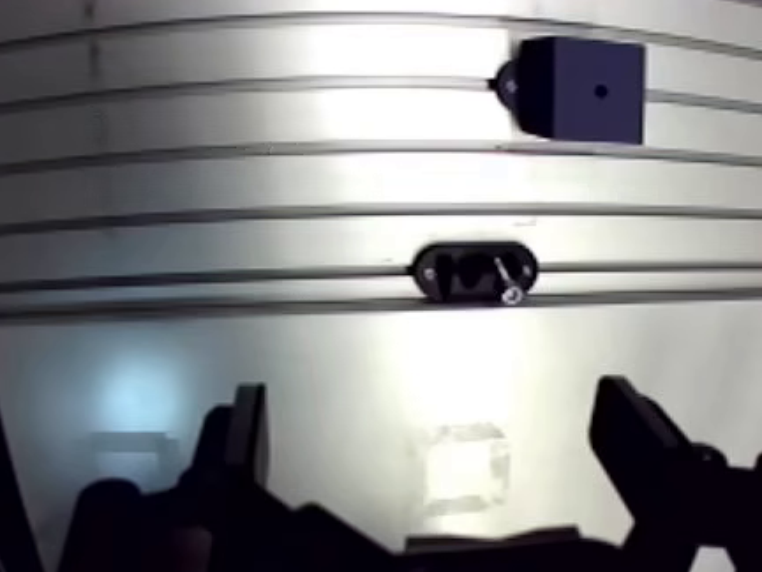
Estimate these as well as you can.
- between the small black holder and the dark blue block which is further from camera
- the small black holder
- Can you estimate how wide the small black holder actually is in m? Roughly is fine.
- 0.05 m
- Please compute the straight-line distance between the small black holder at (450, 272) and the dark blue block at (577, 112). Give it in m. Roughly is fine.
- 0.16 m
